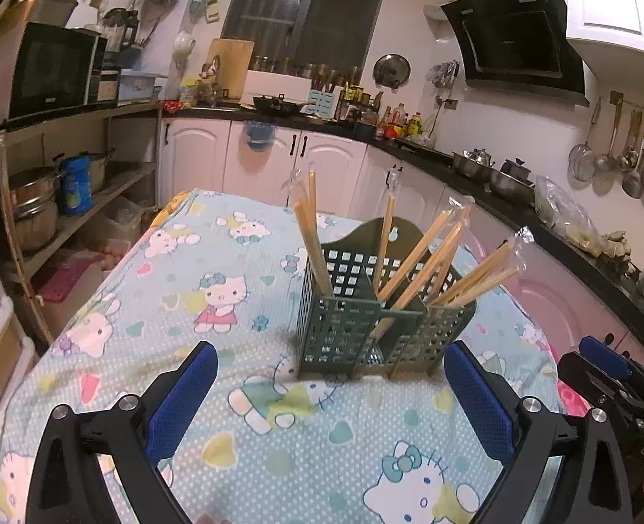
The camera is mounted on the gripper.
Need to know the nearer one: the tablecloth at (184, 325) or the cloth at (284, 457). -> the cloth
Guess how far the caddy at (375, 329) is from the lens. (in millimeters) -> 269 mm
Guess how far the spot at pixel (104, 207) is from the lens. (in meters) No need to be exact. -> 1.00 m
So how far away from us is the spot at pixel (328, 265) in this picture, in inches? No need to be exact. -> 12 in
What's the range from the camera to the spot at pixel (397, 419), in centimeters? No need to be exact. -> 25 cm
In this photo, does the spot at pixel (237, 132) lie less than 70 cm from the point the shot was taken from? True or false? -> false
